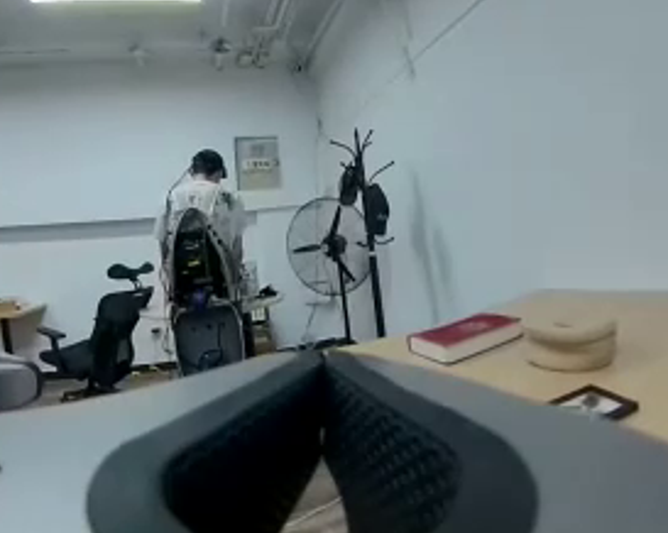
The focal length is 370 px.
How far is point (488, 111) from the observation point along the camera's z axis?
61.61 inches

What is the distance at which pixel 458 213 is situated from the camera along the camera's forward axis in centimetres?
192.1

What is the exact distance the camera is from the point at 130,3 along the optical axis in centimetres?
234.5

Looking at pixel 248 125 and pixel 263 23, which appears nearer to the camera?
pixel 263 23

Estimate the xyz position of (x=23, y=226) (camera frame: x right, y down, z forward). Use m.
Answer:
(-2.804, -0.219, 2.744)

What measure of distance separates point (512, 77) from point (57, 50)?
3611 mm

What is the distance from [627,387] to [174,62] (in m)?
3.912

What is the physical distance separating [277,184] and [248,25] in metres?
1.583

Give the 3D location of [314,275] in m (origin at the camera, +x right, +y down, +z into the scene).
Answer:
(-0.167, 0.077, 3.215)

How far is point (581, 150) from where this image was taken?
46.67 inches

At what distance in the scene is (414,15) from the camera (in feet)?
6.137

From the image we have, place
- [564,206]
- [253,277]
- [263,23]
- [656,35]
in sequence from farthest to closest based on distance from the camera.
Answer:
[263,23] > [253,277] > [564,206] > [656,35]

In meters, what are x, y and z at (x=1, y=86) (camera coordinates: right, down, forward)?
(-3.217, -1.523, 2.480)

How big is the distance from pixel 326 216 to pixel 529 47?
7.165 ft

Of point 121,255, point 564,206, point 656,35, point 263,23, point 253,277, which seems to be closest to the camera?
point 656,35

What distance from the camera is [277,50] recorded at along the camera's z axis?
322.0 centimetres

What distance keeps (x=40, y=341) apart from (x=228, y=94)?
2944 millimetres

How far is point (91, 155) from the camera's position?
288.7cm

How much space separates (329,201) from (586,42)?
2246 mm

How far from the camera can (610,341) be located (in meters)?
0.672

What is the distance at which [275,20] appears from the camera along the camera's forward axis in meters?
2.678

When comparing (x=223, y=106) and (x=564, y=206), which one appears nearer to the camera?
(x=564, y=206)
